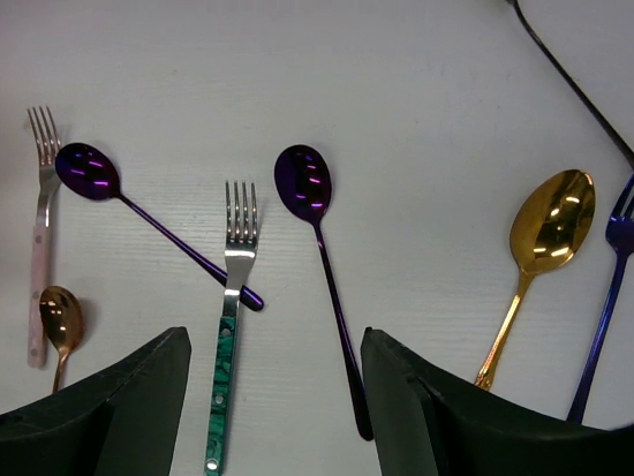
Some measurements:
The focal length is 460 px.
Input: Please say if the gold spoon at <553, 220> is on the left or right of the tool.
Output: Right.
Input: Please estimate how far the blue fork at <617, 265> lies ahead of the gripper tips along its pointing axis. [mm]
Output: Approximately 112 millimeters.
Input: The teal fork at <232, 334> sideways from the fingers: how far (mm)?
Output: 29 millimeters to the left.
Input: Which way is the blue fork at <617, 265> from the fingertips, left or right, and how far (mm)?
Output: 219 millimeters to the right.
